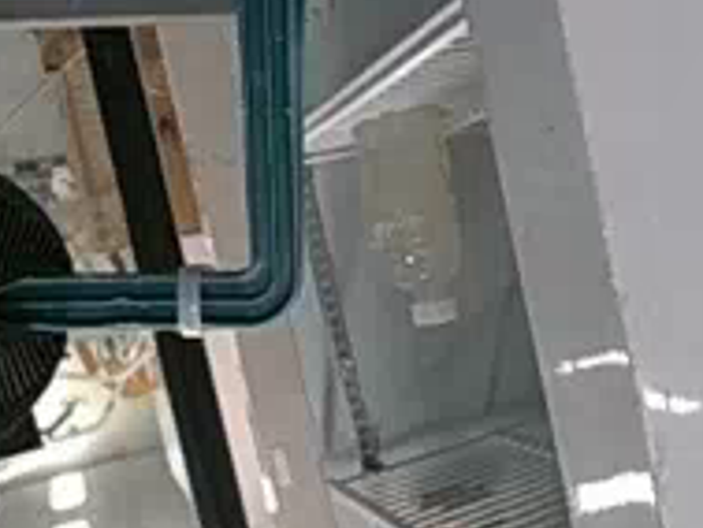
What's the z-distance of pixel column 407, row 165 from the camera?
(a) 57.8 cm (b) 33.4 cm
(a)

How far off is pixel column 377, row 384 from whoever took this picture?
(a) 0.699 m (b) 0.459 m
(a)

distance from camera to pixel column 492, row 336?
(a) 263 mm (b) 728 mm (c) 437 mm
(b)

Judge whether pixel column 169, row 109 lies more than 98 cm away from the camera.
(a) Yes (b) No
(b)

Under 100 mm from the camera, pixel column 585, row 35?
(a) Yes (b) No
(b)

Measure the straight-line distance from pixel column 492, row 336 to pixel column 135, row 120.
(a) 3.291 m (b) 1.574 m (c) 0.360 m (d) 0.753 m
(c)

